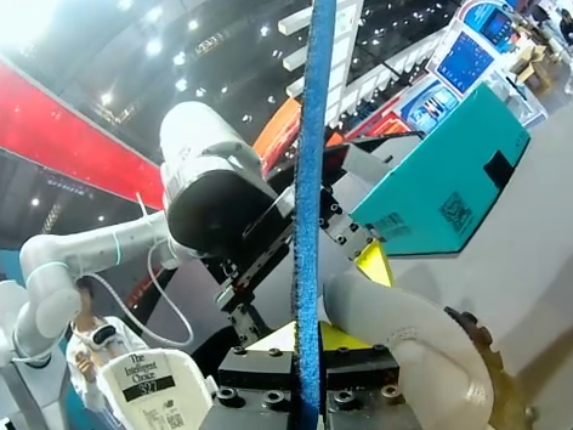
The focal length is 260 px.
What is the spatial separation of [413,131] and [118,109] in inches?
211.44

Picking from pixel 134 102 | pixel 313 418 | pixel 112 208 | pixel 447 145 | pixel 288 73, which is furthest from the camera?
pixel 288 73

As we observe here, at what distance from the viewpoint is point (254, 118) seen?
6.390 metres

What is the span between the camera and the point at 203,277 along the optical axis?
2.708 meters

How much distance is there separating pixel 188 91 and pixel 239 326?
5837 mm

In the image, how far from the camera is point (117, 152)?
4.599 meters

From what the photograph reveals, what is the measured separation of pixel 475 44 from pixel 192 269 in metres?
7.055

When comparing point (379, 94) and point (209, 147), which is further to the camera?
point (379, 94)

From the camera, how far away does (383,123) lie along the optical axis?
21.987ft

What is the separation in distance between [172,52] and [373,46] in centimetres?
532.2

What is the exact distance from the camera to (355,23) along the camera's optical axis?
5.115 m

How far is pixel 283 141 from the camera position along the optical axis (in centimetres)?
636.6

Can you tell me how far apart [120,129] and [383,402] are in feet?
19.933

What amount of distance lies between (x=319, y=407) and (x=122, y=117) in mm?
5958

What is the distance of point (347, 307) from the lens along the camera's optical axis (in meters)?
0.107

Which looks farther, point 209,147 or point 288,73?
point 288,73

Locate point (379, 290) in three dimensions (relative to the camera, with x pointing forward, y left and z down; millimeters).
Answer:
(104, -40, 33)

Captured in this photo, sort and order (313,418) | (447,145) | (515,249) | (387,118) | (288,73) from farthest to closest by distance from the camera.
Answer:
1. (387,118)
2. (288,73)
3. (447,145)
4. (515,249)
5. (313,418)

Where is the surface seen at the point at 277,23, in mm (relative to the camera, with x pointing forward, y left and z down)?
(4482, 300, -4166)

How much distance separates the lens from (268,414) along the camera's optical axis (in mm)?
56

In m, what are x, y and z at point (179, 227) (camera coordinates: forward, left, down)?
(0.167, 0.074, 0.008)

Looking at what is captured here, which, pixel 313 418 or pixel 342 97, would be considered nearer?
pixel 313 418

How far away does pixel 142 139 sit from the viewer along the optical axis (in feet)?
16.491
